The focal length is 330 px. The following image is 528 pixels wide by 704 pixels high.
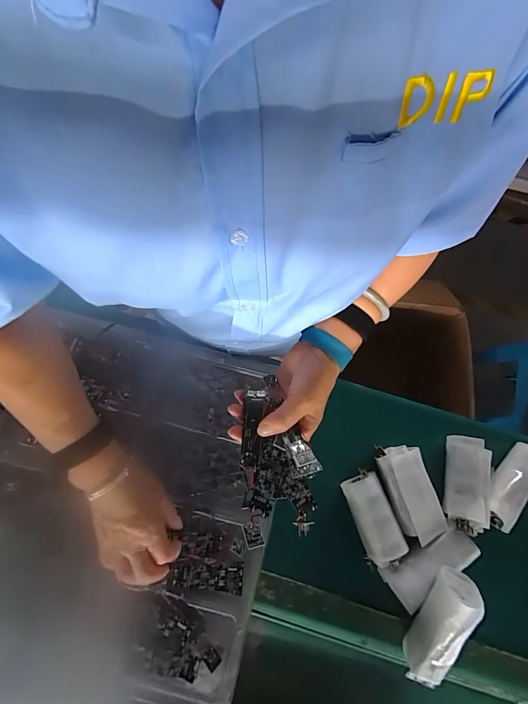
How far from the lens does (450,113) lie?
0.176 m

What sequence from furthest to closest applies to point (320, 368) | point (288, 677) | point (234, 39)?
point (288, 677)
point (320, 368)
point (234, 39)

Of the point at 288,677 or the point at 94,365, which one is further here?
the point at 288,677

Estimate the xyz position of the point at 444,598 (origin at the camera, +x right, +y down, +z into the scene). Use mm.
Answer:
(222, 303, 409)

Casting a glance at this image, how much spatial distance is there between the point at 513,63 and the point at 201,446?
1.466ft

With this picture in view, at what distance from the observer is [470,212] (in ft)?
0.954

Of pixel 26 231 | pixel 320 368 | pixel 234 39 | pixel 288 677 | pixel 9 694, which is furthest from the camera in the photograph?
pixel 288 677

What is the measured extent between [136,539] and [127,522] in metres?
0.021

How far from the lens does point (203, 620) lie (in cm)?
39.6

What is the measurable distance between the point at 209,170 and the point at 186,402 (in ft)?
1.130

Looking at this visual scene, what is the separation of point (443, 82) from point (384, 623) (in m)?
0.599

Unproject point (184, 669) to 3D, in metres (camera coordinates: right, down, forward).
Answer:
(-0.092, 0.363, 0.376)

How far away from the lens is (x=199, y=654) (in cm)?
38.9

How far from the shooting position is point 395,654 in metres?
0.450

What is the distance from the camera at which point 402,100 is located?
0.166 metres

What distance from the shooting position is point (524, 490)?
473 millimetres

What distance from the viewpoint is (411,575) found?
45.1 centimetres

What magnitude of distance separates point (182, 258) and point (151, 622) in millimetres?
426

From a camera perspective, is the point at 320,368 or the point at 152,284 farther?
the point at 320,368

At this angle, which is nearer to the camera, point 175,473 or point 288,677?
point 175,473

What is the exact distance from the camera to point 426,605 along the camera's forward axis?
439mm

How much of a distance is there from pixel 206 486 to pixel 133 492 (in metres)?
0.111

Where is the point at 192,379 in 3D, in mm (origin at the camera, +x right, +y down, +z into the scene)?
(-105, 39, 471)
